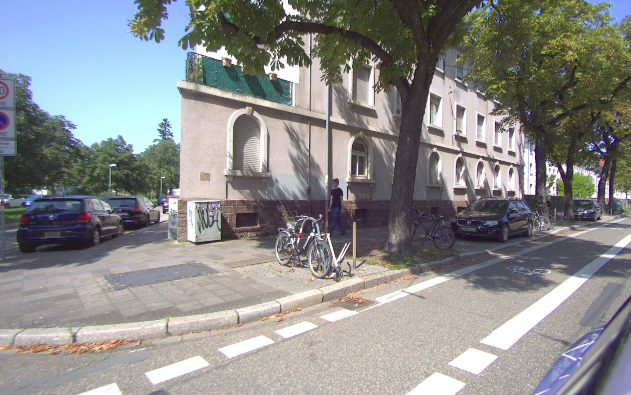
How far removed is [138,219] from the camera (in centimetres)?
1382

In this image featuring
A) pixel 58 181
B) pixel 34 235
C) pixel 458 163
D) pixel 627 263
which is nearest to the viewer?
pixel 627 263

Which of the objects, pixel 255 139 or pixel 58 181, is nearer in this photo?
pixel 255 139

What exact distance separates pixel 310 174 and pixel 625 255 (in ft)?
29.9

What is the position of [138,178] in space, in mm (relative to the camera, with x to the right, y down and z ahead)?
(-23988, -2021, 45287)

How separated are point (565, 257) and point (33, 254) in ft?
42.7

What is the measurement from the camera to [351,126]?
12933mm

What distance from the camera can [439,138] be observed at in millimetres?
17671

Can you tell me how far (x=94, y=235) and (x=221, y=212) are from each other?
3.43 m

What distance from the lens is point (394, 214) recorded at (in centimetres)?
790

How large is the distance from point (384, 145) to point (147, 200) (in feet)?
37.4

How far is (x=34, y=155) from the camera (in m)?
22.1

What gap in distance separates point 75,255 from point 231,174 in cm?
413

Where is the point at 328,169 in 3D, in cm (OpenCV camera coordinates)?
(62, -86, 1194)

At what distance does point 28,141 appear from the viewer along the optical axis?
856 inches

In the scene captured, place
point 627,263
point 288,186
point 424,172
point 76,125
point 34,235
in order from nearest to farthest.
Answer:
point 627,263 < point 34,235 < point 288,186 < point 424,172 < point 76,125

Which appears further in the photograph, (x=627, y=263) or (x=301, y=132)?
(x=301, y=132)

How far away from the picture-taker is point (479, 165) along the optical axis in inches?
847

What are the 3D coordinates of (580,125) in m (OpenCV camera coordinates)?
(16.21, -3.94, 19.61)

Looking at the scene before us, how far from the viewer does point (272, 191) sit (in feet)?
34.4

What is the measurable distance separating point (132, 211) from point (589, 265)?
15.3m

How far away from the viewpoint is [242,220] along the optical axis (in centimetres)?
983

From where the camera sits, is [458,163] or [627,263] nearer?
[627,263]
